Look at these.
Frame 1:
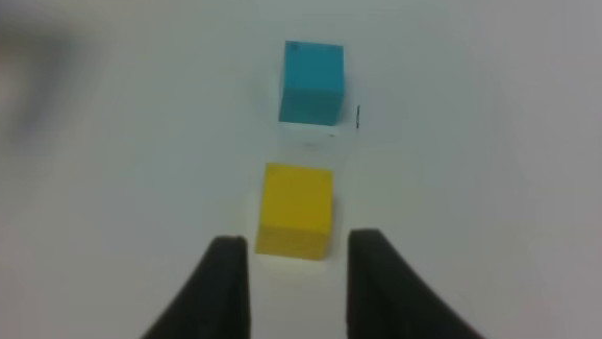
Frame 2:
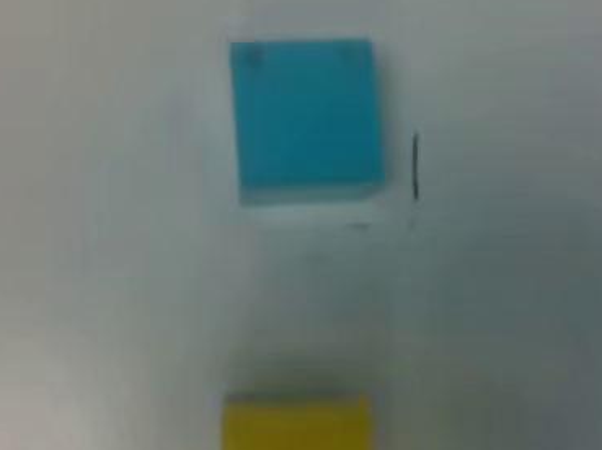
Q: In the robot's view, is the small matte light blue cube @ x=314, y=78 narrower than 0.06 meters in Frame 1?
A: Yes
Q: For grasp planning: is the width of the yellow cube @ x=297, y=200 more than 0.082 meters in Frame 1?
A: No
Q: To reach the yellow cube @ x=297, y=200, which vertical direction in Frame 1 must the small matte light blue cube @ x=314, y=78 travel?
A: Down
